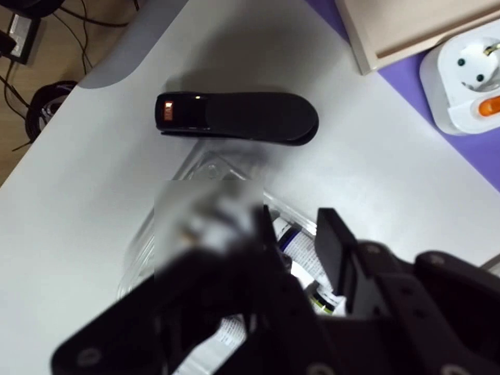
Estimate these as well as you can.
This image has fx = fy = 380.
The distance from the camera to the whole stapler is 29.5 cm.
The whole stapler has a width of 3.6 cm.
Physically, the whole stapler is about 12.9 cm in length.
